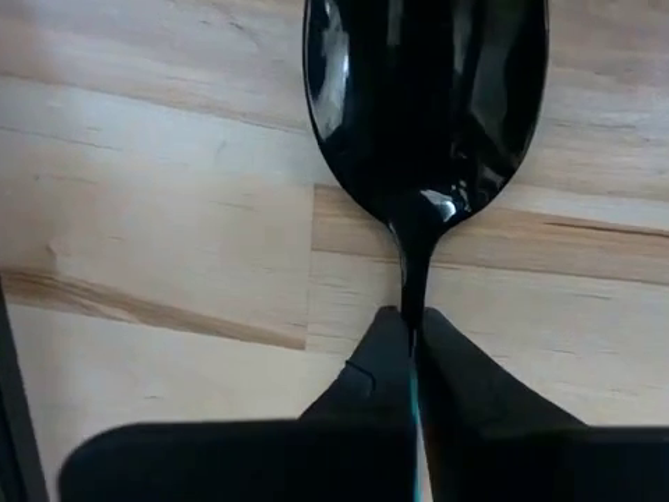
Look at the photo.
What's the camera's distance to the point at <38, 221> (centimetres)? Use a full sentence.
=> From where the picture was taken, the point at <38, 221> is about 12.1 cm away.
What distance is the point at <619, 202> from the camera at (centimetres)? Use a full sentence.
=> The image puts the point at <619, 202> at a depth of 9.0 cm.
Okay, the point at <496, 299> versus the point at <608, 96>: which one's closer to the camera? Use a full sentence.
=> Out of the point at <496, 299> and the point at <608, 96>, closest to the camera is the point at <608, 96>.
How much distance separates the camera from the point at <395, 248> (centimetres)? Use a full sentence.
=> From the lens, the point at <395, 248> is about 10.5 cm away.
distance camera the point at <77, 200>
Use centimetres. Use a full sentence.
=> The distance from the camera to the point at <77, 200> comes out to 11.6 cm.
how far away is the point at <463, 226> from the camera in this shot
Use centimetres. Use a full sentence.
=> The point at <463, 226> has a depth from the camera of 9.9 cm.
Q: distance between the point at <38, 221> and the point at <496, 299> (centimetres)? Use a full sentence.
=> The estimated distance from the point at <496, 299> to the point at <38, 221> is 11.6 cm.
how far apart the point at <619, 202> and the point at <77, 200>
Use centimetres. Use a full sentence.
=> The point at <619, 202> and the point at <77, 200> are 12.6 cm apart.
